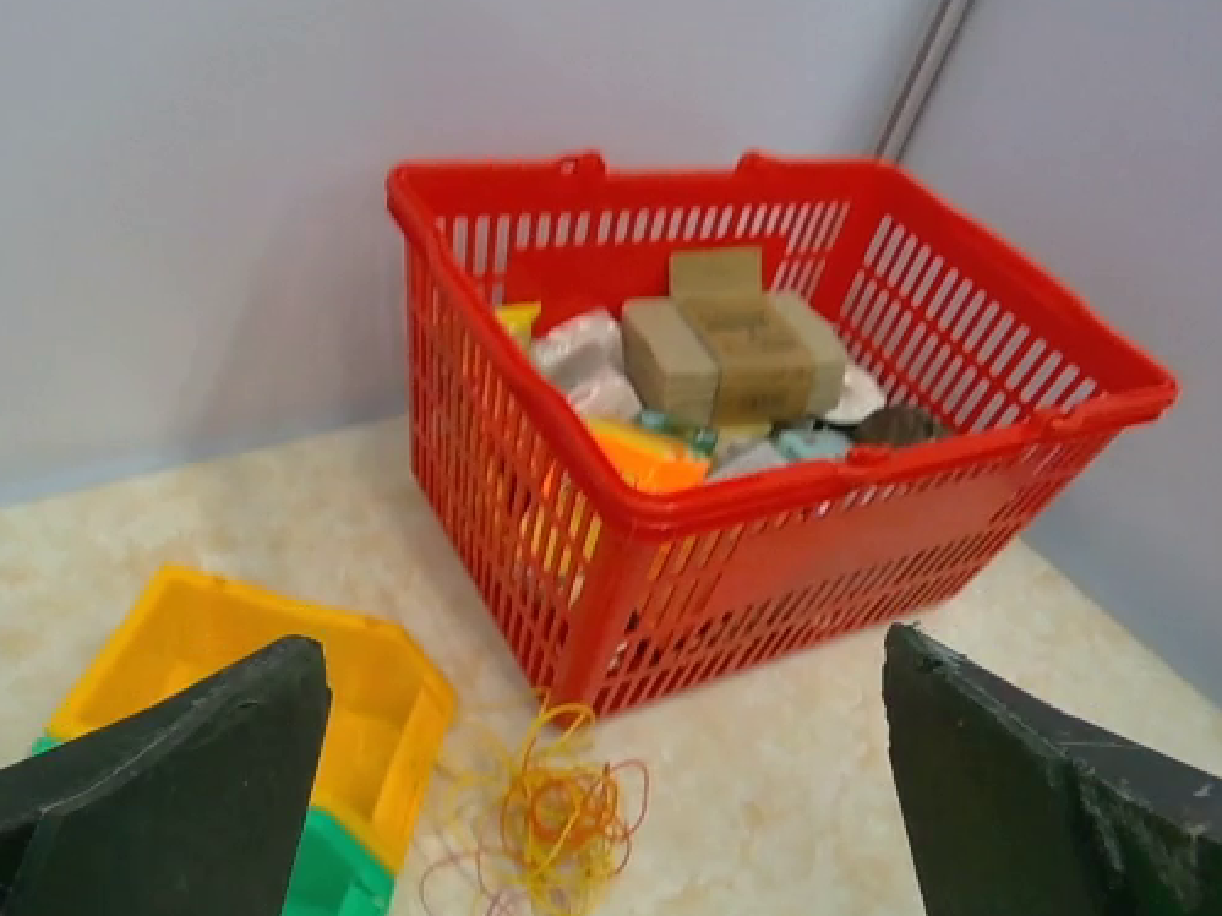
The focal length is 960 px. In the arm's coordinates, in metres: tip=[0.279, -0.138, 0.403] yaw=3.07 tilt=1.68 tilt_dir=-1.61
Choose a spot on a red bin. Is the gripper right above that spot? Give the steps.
Red bin: at (625, 598)
Where the gripper would land: below the image
Offset right in the image: about 0.062 m
Offset up in the image: about 0.237 m
Image right, in the arm's axes = (cos(yaw), sin(yaw)) = (cos(3.07), sin(3.07)) = (-0.997, 0.072)
Image up, in the arm's axes = (-sin(yaw), cos(yaw)) = (-0.072, -0.997)
Move = offset right * image right + offset up * image up = 0.062 * (-0.997, 0.072) + 0.237 * (-0.072, -0.997) = (-0.079, -0.232) m
Target = tip + move = (0.279, -0.138) + (-0.079, -0.232) = (0.200, -0.370) m
Distance to move = sqrt((-0.079)^2 + (-0.232)^2) = 0.245 m
Lined up (within 0.02 m)? 0.245 >= 0.02, so no
